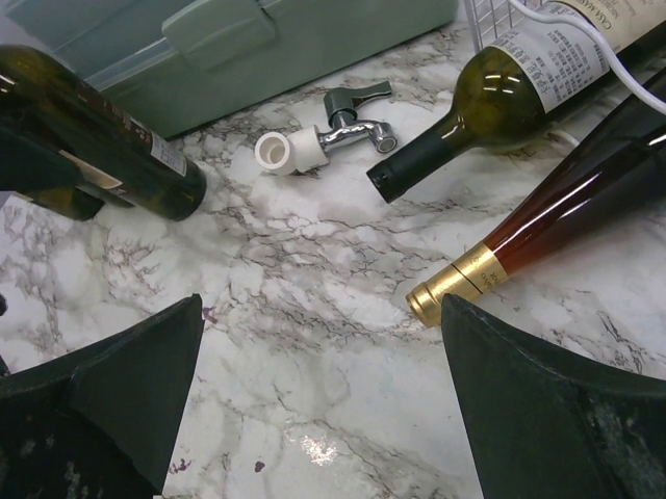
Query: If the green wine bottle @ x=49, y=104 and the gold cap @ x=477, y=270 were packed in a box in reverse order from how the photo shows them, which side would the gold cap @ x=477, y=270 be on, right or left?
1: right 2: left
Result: 2
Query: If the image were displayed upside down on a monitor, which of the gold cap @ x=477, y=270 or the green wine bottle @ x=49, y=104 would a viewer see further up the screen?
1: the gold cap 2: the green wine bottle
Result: 1
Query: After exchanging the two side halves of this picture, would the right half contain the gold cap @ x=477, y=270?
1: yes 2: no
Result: 2
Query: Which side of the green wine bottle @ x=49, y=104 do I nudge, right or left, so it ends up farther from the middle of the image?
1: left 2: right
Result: 2
